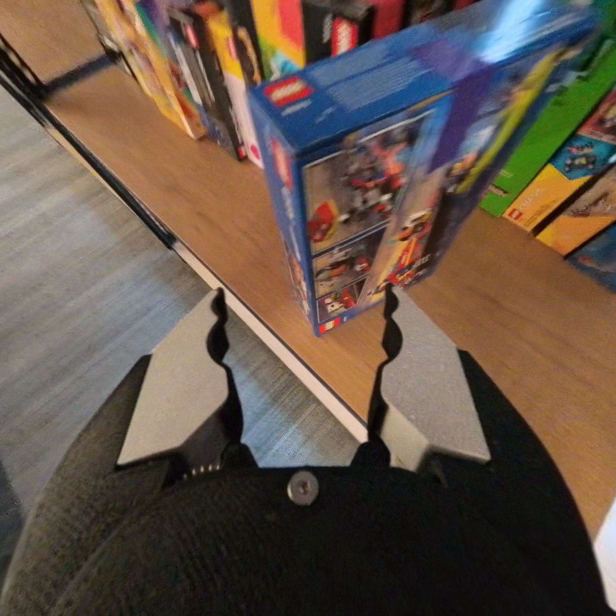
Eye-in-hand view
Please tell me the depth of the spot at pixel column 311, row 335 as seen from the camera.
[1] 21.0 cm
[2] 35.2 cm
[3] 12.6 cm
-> 2
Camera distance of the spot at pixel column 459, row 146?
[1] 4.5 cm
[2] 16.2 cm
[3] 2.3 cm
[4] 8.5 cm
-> 2
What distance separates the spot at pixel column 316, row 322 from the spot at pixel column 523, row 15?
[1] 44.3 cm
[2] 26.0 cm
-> 2
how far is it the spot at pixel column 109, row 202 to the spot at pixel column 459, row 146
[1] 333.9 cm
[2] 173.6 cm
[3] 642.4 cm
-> 2
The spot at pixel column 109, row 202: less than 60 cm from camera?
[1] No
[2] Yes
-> 1
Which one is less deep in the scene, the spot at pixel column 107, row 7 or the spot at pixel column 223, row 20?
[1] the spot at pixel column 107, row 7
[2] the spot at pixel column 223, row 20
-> 2
